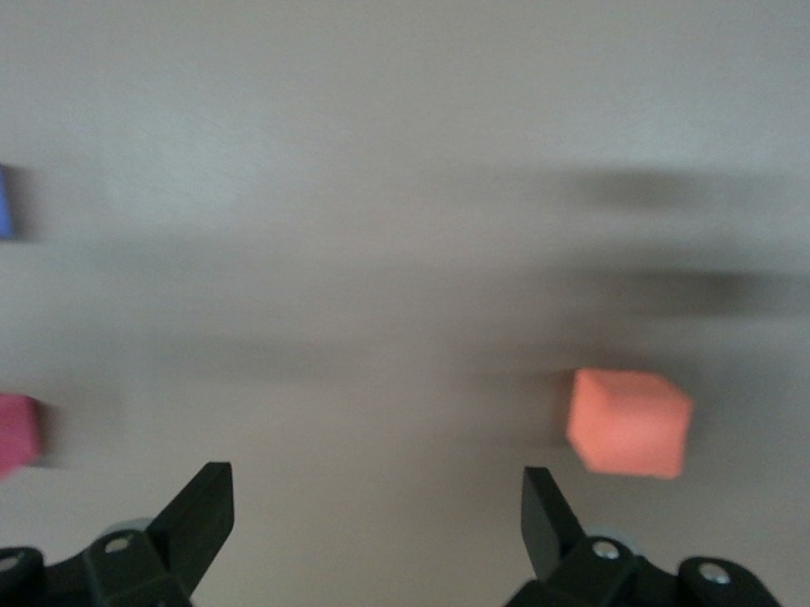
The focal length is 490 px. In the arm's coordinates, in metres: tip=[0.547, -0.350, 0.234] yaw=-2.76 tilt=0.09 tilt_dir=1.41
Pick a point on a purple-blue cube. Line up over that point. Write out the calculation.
Purple-blue cube: at (1, 204)
Going straight down, the gripper lands at: (410, 336)
Gap right in the picture: about -0.331 m
Gap up in the picture: about 0.111 m
Picture right, in the arm's axes = (cos(yaw), sin(yaw)) = (cos(-2.76), sin(-2.76)) = (-0.928, -0.372)
Picture up, in the arm's axes = (-sin(yaw), cos(yaw)) = (0.372, -0.928)
Move = gap right * picture right + gap up * picture up = -0.331 * (-0.928, -0.372) + 0.111 * (0.372, -0.928) = (0.348, 0.020) m
Goal = tip + move = (0.547, -0.350) + (0.348, 0.020) = (0.895, -0.330) m
Length of the move = sqrt(0.348^2 + 0.020^2) = 0.349 m
Lined up to begin with (within 0.02 m)? 0.349 >= 0.02, so no
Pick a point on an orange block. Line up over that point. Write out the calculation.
Orange block: at (628, 421)
Going straight down, the gripper lands at: (410, 336)
Gap right in the picture: about 0.155 m
Gap up in the picture: about -0.049 m
Picture right, in the arm's axes = (cos(yaw), sin(yaw)) = (cos(-2.76), sin(-2.76)) = (-0.928, -0.372)
Picture up, in the arm's axes = (-sin(yaw), cos(yaw)) = (0.372, -0.928)
Move = gap right * picture right + gap up * picture up = 0.155 * (-0.928, -0.372) + (-0.049) * (0.372, -0.928) = (-0.162, -0.012) m
Goal = tip + move = (0.547, -0.350) + (-0.162, -0.012) = (0.385, -0.362) m
Length of the move = sqrt((-0.162)^2 + (-0.012)^2) = 0.162 m
Lined up to begin with (within 0.02 m)? 0.162 >= 0.02, so no
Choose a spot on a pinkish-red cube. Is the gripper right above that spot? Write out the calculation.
Pinkish-red cube: at (18, 433)
Going straight down, the gripper lands at: (410, 336)
Gap right in the picture: about -0.343 m
Gap up in the picture: about -0.083 m
Picture right, in the arm's axes = (cos(yaw), sin(yaw)) = (cos(-2.76), sin(-2.76)) = (-0.928, -0.372)
Picture up, in the arm's axes = (-sin(yaw), cos(yaw)) = (0.372, -0.928)
Move = gap right * picture right + gap up * picture up = -0.343 * (-0.928, -0.372) + (-0.083) * (0.372, -0.928) = (0.287, 0.205) m
Goal = tip + move = (0.547, -0.350) + (0.287, 0.205) = (0.834, -0.145) m
Length of the move = sqrt(0.287^2 + 0.205^2) = 0.353 m
Lined up (within 0.02 m)? 0.353 >= 0.02, so no
